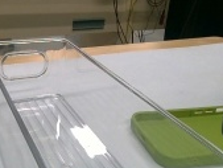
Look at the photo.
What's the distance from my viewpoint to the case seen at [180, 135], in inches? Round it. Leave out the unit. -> 8
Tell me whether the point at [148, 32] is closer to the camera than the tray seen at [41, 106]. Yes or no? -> no
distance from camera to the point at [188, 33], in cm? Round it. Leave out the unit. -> 163
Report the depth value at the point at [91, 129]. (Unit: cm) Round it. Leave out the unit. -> 30
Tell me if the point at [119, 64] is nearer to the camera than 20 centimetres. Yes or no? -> no
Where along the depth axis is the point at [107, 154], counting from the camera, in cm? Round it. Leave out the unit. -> 27
